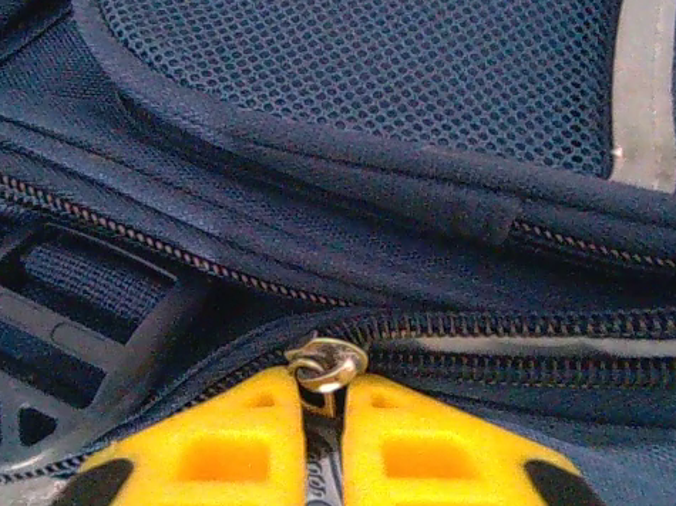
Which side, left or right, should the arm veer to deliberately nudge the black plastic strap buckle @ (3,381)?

left

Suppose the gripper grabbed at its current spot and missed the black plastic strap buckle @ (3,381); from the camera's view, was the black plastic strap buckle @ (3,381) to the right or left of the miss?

left

